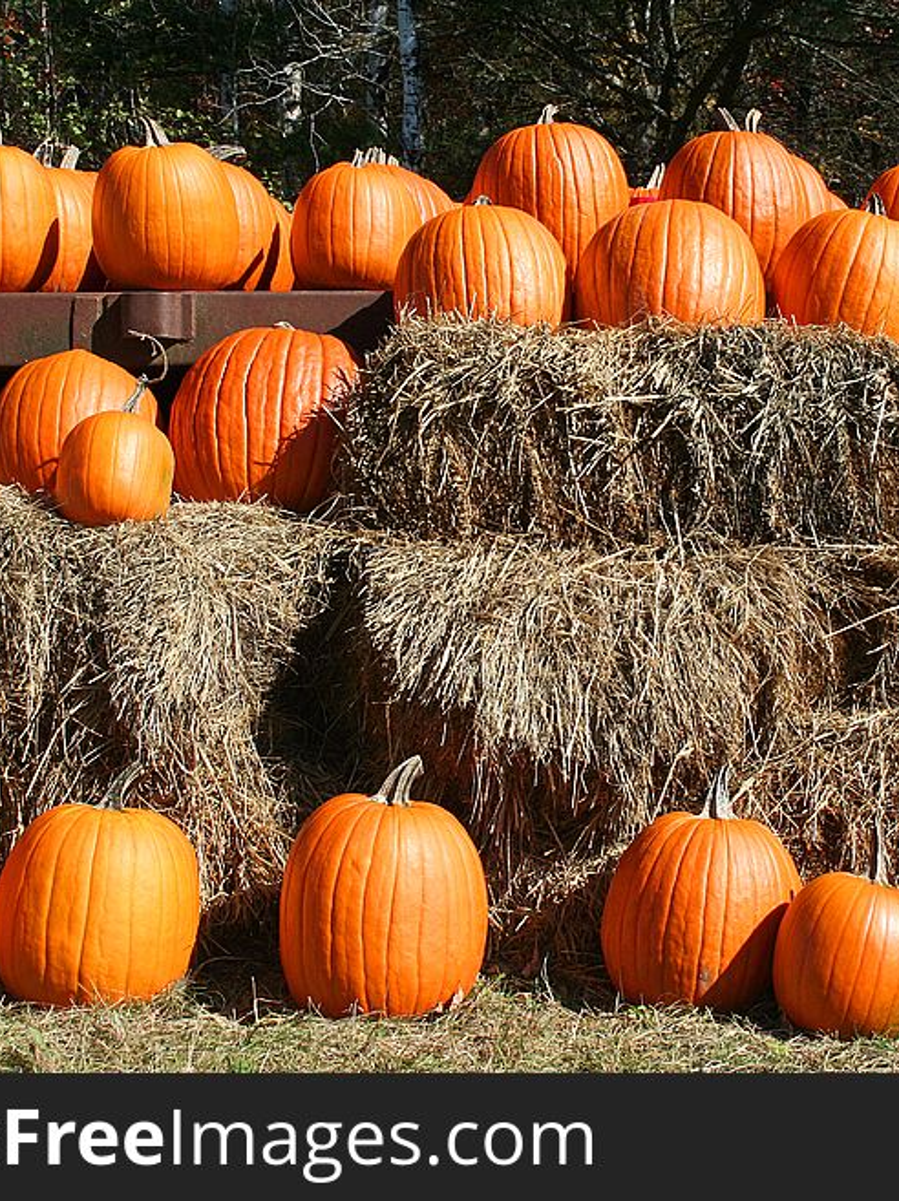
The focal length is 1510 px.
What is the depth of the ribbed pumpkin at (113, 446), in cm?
365.2
